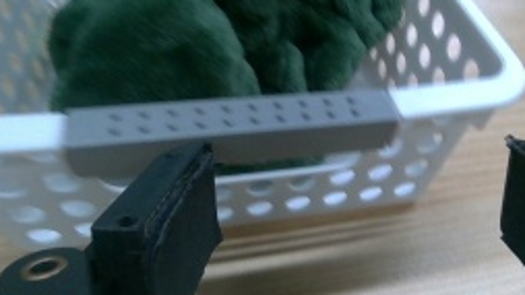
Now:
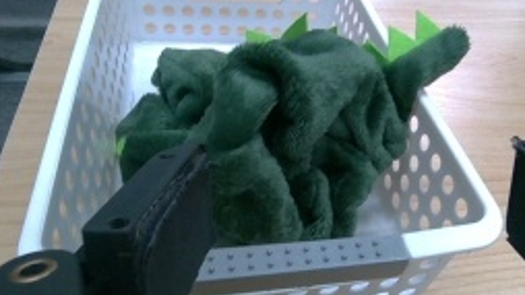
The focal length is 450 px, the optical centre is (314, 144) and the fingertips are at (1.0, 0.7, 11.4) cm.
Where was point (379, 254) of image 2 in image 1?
[356, 114]
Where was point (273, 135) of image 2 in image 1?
out of view
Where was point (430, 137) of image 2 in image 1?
out of view
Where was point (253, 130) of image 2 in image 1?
out of view
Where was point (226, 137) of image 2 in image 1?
out of view
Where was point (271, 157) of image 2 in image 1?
[217, 8]
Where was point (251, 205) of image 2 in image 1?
[189, 67]
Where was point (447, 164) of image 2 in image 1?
[453, 21]
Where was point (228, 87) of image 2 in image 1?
out of view
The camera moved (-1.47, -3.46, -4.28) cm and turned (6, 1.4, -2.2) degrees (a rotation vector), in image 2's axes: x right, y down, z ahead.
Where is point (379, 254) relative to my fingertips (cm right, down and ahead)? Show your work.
In image 1: (356, 114)
Lens distortion: small
Without the rotation = (356, 114) rotated by (-6, -1.4, 2.2) degrees = (345, 163)
Parallax in y = 163 - 254 = -91 px
Pixels from centre = 163 - 144 = 19 px
Depth = (focal length * move down - pixels from centre * move ahead) / parallax = (450 * (-3.46) - 19 * (-4.28)) / (-91) = (-1557 - (-81.32)) / (-91) = -1475.68 / (-91) = 16.2 cm
Right of the camera = (x - centre x) * depth / focal length = (379 - 314) * 16.2 / 450 = 2.3 cm
Down from the camera = (y - centre y) * depth / focal length = (254 - 144) * 16.2 / 450 = 4.0 cm
Offset = (right, down, depth) - fingertips = (2.3, 4.0, 16.2) - (1.0, 0.7, 11.4) = (1.3, 3.3, 4.8) cm
Would the fingertips close on that exact spot? no
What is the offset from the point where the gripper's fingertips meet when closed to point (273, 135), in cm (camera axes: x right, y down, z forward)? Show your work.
In image 1: out of view, so can't triangulate
Estimated depth ≈ 19.3 cm
Right of the camera = (x - centre x) * depth / focal length = (273 - 314) * 19.3 / 450 = -1.8 cm
Down from the camera = (y - centre y) * depth / focal length = (135 - 144) * 19.3 / 450 = -0.4 cm
Offset = (right, down, depth) - fingertips = (-1.8, -0.4, 19.3) - (1.0, 0.7, 11.4) = (-2.8, -1.1, 7.9) cm
Would the fingertips close on that exact spot? no
